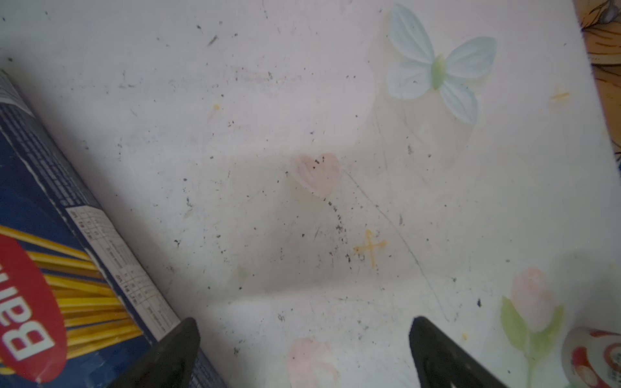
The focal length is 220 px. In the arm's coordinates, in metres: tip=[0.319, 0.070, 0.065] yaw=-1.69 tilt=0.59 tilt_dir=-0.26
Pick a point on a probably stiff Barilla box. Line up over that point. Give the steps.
Probably stiff Barilla box: at (87, 313)
Spot straight below the gripper: (293, 291)
Offset right in the image ≈ -0.098 m
Offset up in the image ≈ 0.003 m
Image right, in the arm's axes = (cos(yaw), sin(yaw)) = (cos(-1.69), sin(-1.69)) = (-0.119, -0.993)
Image up, in the arm's axes = (-sin(yaw), cos(yaw)) = (0.993, -0.119)
Move = offset right × image right + offset up × image up = -0.098 × (-0.119, -0.993) + 0.003 × (0.993, -0.119) = (0.015, 0.097) m
Target = tip + move = (0.319, 0.070) + (0.015, 0.097) = (0.334, 0.167) m
Length of the move = √(0.015² + 0.097²) = 0.098 m
Lined up already (within 0.02 m)? 0.098 ≥ 0.02, so no
